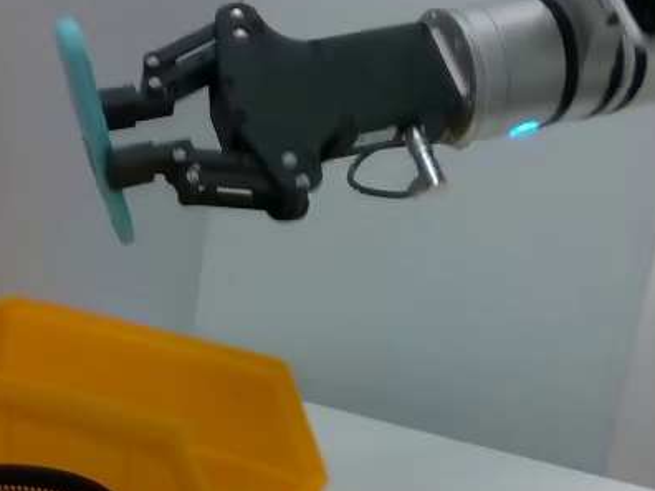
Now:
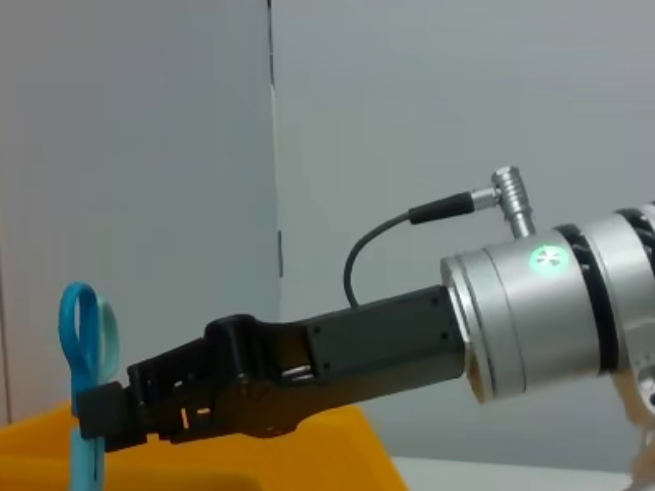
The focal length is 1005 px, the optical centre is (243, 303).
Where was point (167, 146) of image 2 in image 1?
[129, 47]
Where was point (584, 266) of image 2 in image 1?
moved
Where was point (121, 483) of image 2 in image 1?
[39, 403]
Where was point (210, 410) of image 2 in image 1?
moved
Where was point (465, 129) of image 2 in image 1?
hidden
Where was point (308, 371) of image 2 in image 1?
moved
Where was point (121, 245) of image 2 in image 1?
[65, 144]
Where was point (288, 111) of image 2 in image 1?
hidden
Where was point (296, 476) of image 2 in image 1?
[211, 417]
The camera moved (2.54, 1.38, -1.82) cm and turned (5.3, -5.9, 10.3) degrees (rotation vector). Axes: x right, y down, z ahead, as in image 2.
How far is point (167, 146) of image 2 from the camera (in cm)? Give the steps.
Same point in image 1: (129, 47)
Lens distortion: small
Without the rotation = (129, 47) rotated by (-5.3, 5.9, -10.3) degrees = (199, 160)
Disparity in x = 199 - 167 = 32 px
Pixels from centre = 199 - 243 = -44 px
Depth = (focal length * move right - pixels from centre * move ahead) / disparity = (1005 * 2.54 - (-44) * (-1.82)) / 32 = (2552.7 - 80.08) / 32 = 2472.62 / 32 = 77.3 cm
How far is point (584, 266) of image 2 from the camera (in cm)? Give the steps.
Same point in image 1: it moved, so can't triangulate
Depth by eye ~ 35.4 cm
